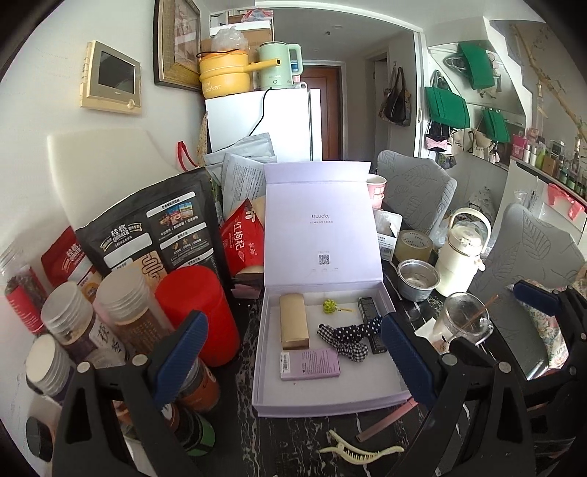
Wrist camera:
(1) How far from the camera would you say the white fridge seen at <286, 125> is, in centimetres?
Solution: 89.1
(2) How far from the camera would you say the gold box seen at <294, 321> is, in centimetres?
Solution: 35.7
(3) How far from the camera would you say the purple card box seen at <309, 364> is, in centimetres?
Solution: 31.1
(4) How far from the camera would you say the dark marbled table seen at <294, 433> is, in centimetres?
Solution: 23.4
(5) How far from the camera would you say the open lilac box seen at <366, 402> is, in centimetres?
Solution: 22.8
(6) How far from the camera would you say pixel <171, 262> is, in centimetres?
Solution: 32.6
